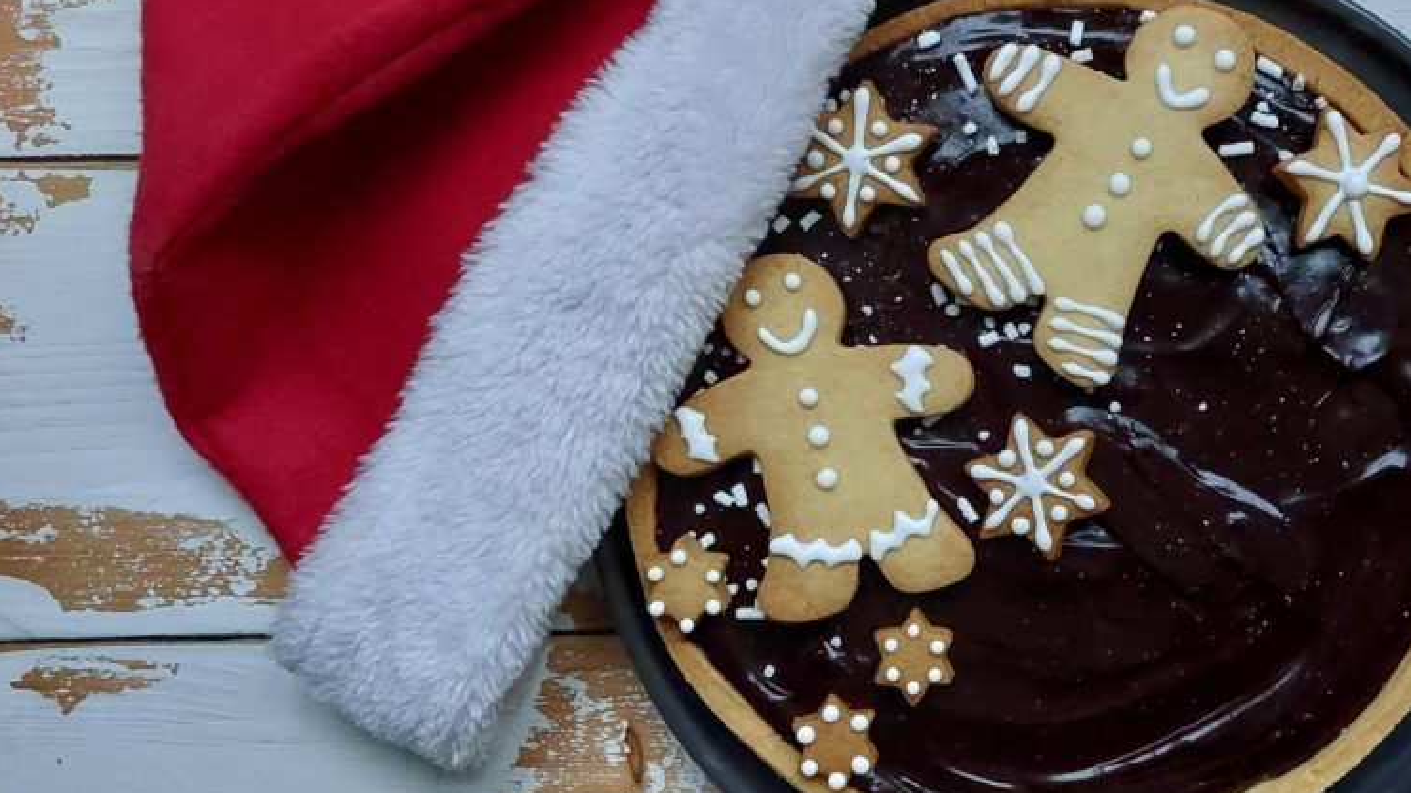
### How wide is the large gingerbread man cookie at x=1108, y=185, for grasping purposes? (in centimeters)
8.5 centimeters

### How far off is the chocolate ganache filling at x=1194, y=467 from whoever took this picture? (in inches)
18.8 inches

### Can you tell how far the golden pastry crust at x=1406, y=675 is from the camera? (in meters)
0.479 meters

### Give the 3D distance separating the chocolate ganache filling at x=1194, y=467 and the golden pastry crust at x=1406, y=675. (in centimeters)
8.4 centimeters

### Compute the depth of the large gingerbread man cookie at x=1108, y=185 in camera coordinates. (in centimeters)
46.1 centimeters

